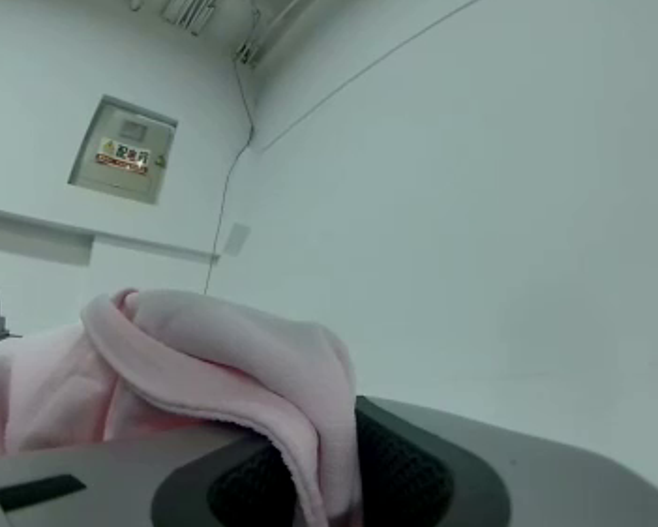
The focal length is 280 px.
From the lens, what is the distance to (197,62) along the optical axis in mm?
1560

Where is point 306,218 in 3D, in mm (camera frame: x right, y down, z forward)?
(-95, -188, 1170)

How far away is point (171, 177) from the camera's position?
1.440m

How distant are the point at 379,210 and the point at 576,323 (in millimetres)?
623

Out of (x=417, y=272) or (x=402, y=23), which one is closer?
(x=417, y=272)

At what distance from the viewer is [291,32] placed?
154.2 cm

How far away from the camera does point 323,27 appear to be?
1353mm

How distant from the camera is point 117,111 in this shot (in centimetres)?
124.8

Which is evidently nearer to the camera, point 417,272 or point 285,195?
point 417,272

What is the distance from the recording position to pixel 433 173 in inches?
29.54

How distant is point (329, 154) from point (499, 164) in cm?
70.5

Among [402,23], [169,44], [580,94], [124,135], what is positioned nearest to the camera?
[580,94]

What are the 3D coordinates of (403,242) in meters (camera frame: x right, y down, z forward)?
(0.216, -0.059, 0.797)

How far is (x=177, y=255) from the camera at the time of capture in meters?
1.462

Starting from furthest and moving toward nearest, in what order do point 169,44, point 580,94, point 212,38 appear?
point 212,38, point 169,44, point 580,94

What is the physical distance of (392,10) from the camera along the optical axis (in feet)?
3.153

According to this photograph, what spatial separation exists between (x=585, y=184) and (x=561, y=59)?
359mm

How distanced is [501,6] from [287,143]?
1.121 metres

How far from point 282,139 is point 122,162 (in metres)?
0.871

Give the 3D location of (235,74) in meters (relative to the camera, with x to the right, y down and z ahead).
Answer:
(-0.684, -1.340, 1.738)

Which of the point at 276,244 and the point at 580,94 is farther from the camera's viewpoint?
the point at 276,244

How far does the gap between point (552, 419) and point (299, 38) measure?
7.271 ft

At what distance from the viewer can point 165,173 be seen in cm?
142.0
